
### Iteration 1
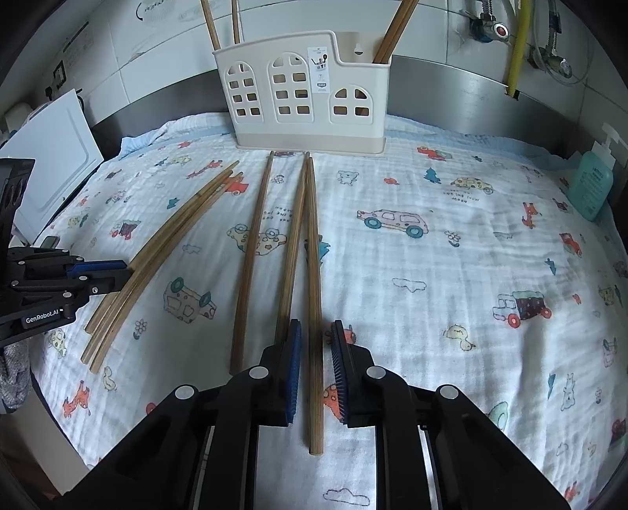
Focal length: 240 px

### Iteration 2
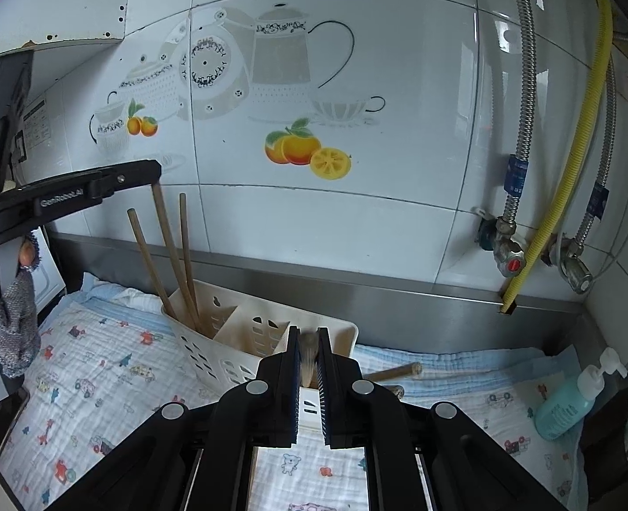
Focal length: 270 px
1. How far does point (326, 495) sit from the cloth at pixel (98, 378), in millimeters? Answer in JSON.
{"result_mm": 366}
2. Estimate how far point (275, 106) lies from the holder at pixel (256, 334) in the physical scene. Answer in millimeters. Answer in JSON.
{"result_mm": 256}
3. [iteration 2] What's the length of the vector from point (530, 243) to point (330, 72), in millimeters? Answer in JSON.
{"result_mm": 322}
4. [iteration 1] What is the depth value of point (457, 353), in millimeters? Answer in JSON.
{"result_mm": 111}
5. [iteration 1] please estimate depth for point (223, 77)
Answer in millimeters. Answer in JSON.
{"result_mm": 203}
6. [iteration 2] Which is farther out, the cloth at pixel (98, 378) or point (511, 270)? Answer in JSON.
{"result": "cloth at pixel (98, 378)"}
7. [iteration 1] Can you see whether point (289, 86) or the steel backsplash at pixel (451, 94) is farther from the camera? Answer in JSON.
{"result": "steel backsplash at pixel (451, 94)"}
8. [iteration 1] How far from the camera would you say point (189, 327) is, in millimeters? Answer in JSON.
{"result_mm": 135}
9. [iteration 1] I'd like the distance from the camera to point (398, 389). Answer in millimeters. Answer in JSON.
{"result_mm": 65}
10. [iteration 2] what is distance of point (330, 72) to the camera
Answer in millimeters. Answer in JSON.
{"result_mm": 237}
